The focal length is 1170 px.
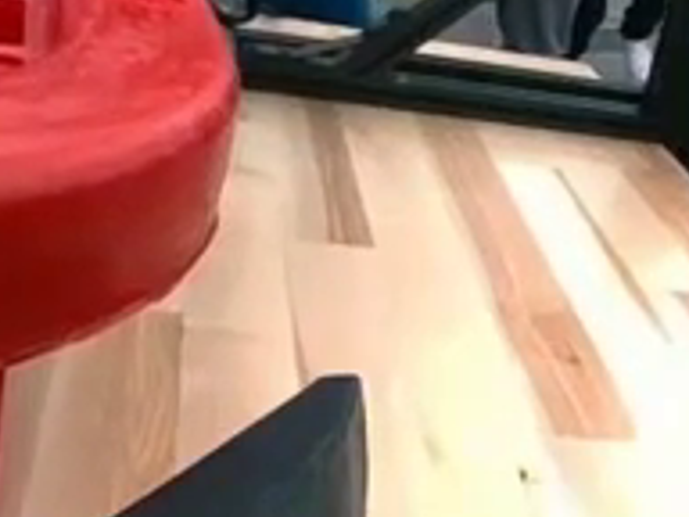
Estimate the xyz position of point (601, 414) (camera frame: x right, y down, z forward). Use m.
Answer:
(0.106, 0.064, 0.469)

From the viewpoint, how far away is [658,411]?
1.560 feet

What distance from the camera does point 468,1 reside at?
2.477 feet

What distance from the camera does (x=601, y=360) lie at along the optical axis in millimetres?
510

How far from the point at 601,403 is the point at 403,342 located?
0.087 m

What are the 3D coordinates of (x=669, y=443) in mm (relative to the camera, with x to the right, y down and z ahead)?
(131, 74, 456)

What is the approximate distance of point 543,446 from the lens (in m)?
0.441

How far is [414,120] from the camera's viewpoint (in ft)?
2.514

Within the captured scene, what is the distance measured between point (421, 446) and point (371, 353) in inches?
2.53

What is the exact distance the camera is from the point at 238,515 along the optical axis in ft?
0.251

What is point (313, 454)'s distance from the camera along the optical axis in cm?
8.7

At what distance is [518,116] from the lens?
2.603 feet

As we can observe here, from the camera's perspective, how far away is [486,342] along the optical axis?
508mm

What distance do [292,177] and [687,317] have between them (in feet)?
0.736

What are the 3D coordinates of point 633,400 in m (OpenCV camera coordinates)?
(0.122, 0.060, 0.482)

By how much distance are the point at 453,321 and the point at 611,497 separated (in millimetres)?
128
